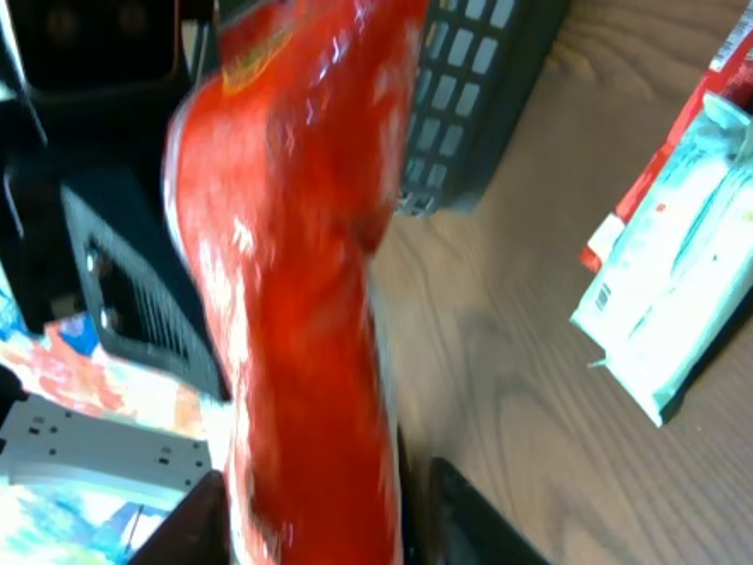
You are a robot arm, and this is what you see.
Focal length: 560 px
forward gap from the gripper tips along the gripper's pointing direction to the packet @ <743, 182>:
6 in
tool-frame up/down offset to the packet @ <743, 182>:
up by 1 in
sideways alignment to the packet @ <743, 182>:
right by 7 in
